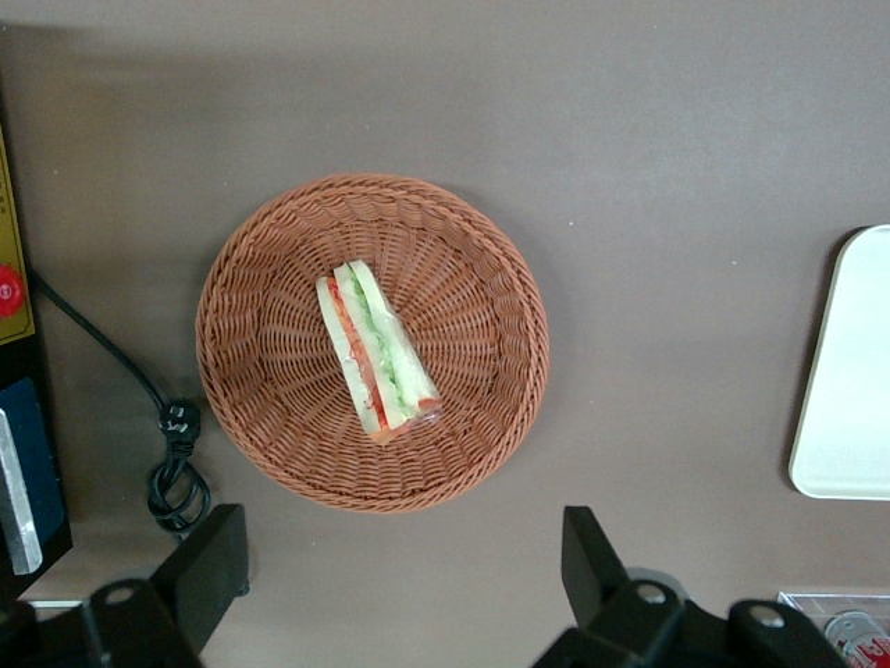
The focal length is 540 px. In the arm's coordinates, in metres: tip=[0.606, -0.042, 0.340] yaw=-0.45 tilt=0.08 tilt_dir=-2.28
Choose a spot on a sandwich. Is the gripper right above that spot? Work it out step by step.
Sandwich: pixel (371, 354)
Going straight down, the gripper lands at: (439, 313)
Error right in the picture ≈ -0.049 m
Error up in the picture ≈ -0.017 m
Picture right, in the arm's axes = (cos(yaw), sin(yaw)) = (cos(-0.45), sin(-0.45)) = (0.900, -0.435)
Picture up, in the arm's axes = (-sin(yaw), cos(yaw)) = (0.435, 0.900)
Move = error right × picture right + error up × picture up = -0.049 × (0.900, -0.435) + (-0.017) × (0.435, 0.900) = (-0.051, 0.006) m
New position = tip + move = (0.606, -0.042) + (-0.051, 0.006) = (0.555, -0.036) m
Distance to move = √((-0.051)² + 0.006²) = 0.051 m
Lined up (within 0.02 m)? 0.051 ≥ 0.02, so no
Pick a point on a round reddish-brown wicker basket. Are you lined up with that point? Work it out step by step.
Round reddish-brown wicker basket: pixel (487, 263)
Going straight down, the gripper lands at: (439, 313)
Error right in the picture ≈ 0.040 m
Error up in the picture ≈ 0.045 m
Picture right, in the arm's axes = (cos(yaw), sin(yaw)) = (cos(-0.45), sin(-0.45)) = (0.900, -0.435)
Picture up, in the arm's axes = (-sin(yaw), cos(yaw)) = (0.435, 0.900)
Move = error right × picture right + error up × picture up = 0.040 × (0.900, -0.435) + 0.045 × (0.435, 0.900) = (0.056, 0.023) m
New position = tip + move = (0.606, -0.042) + (0.056, 0.023) = (0.662, -0.019) m
Distance to move = √(0.056² + 0.023²) = 0.061 m
Lined up (within 0.02 m)? 0.061 ≥ 0.02, so no
